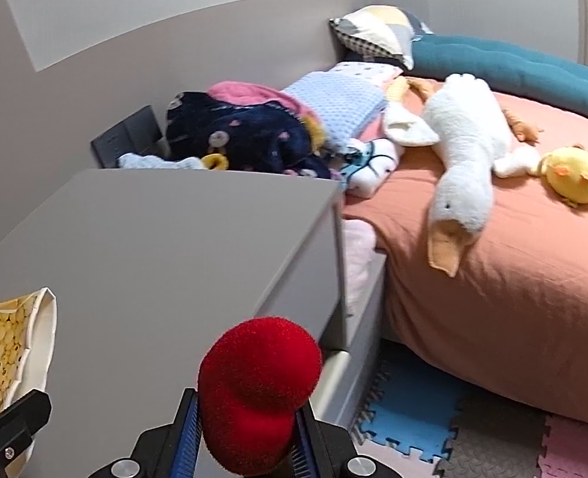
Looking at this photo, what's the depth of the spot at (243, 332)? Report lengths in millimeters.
Approximately 98 mm
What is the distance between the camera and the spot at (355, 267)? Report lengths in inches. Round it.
Approximately 27 in
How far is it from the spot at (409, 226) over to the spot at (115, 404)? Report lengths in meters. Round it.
Approximately 0.69 m
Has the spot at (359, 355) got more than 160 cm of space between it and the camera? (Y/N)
N
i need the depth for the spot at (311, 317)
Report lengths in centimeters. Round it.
Approximately 42 cm
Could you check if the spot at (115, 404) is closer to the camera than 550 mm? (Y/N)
Y
